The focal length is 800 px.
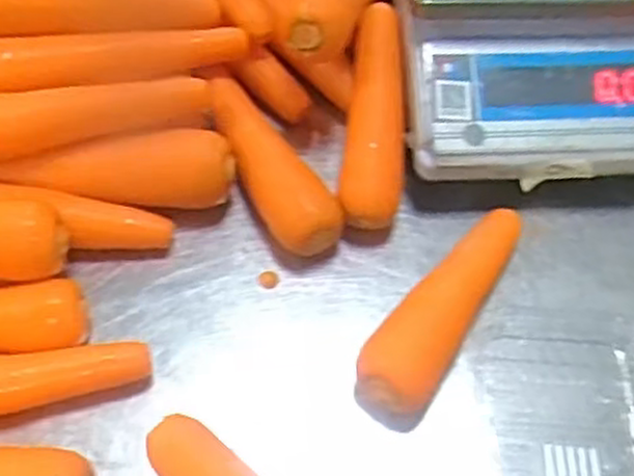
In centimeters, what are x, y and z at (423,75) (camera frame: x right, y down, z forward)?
(7.4, -11.2, 55.4)

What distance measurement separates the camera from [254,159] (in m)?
0.549

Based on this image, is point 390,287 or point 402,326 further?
point 390,287

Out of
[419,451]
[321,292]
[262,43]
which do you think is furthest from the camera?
[262,43]

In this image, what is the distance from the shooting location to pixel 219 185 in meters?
0.548

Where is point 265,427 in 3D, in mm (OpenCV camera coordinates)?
(-31, 113, 479)

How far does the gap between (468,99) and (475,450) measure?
23.5cm

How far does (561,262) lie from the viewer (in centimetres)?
55.5

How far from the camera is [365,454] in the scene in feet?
1.555

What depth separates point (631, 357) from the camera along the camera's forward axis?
1.671ft

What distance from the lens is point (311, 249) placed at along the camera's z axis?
0.533 metres

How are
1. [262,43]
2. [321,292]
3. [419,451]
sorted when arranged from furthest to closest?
[262,43] → [321,292] → [419,451]

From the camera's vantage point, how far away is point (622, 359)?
0.515m

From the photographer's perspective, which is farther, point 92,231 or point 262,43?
point 262,43

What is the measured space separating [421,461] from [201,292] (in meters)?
0.179

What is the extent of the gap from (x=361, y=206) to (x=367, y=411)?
0.138 meters

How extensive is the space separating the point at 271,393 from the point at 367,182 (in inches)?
6.10

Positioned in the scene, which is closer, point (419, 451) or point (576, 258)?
point (419, 451)

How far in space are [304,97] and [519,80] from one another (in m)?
0.160

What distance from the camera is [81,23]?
56.9cm

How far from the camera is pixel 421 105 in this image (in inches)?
21.62

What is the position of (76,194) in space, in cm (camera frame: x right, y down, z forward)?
(-16.4, -2.9, 54.7)

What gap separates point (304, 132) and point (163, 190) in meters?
0.127
